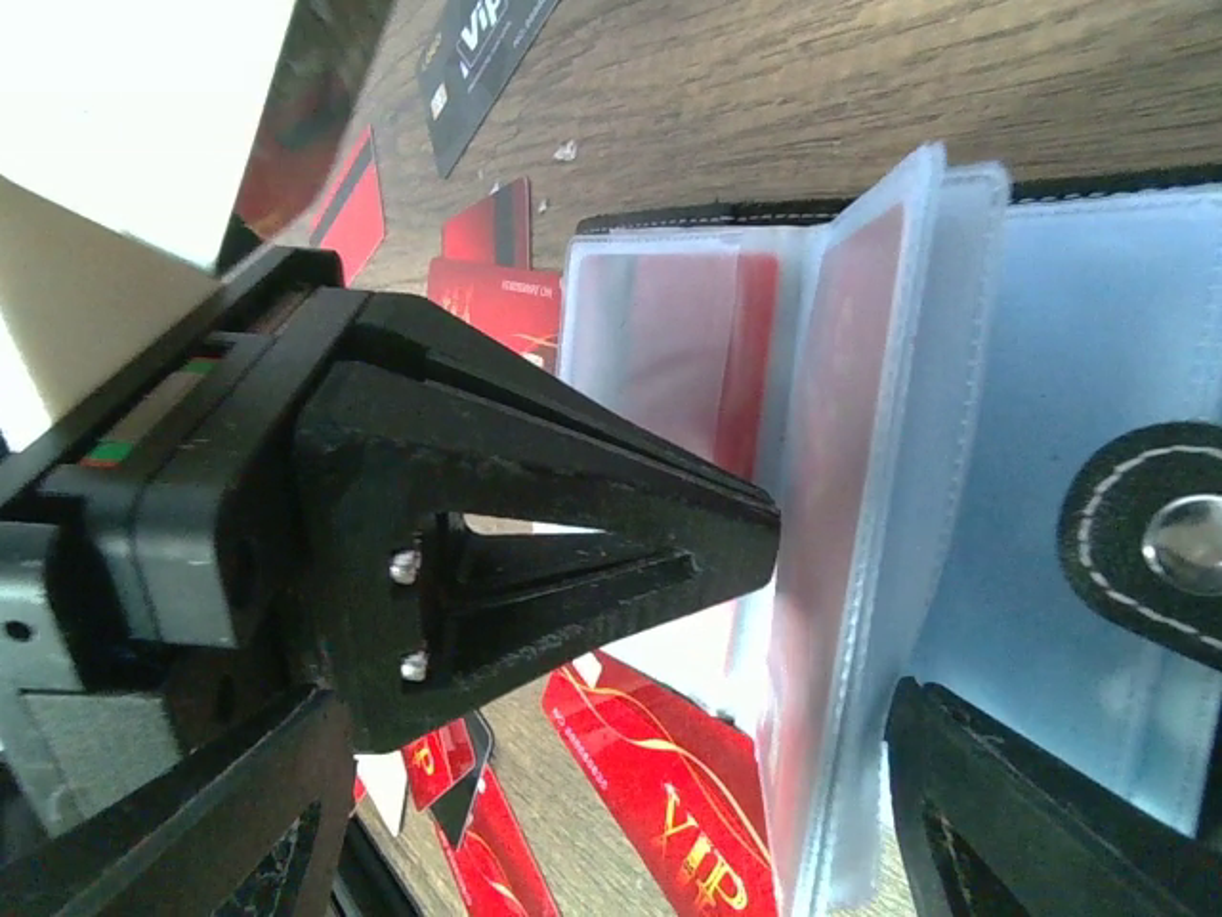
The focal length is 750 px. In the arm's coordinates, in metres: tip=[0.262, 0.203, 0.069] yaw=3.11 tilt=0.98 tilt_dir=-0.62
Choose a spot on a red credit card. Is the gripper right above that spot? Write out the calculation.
Red credit card: at (673, 768)
Going straight down, the gripper lands at: (784, 685)
Error right in the image ≈ -0.052 m
Error up in the image ≈ -0.034 m
Image right, in the arm's axes = (cos(yaw), sin(yaw)) = (cos(3.11), sin(3.11)) = (-1.000, 0.032)
Image up, in the arm's axes = (-sin(yaw), cos(yaw)) = (-0.032, -1.000)
Move = error right · image right + error up · image up = -0.052 · (-1.000, 0.032) + (-0.034) · (-0.032, -1.000) = (0.053, 0.032) m
Goal = tip + move = (0.262, 0.203) + (0.053, 0.032) = (0.315, 0.235) m
Distance to move = √(0.053² + 0.032²) = 0.062 m
Lined up (within 0.02 m)? 0.062 ≥ 0.02, so no
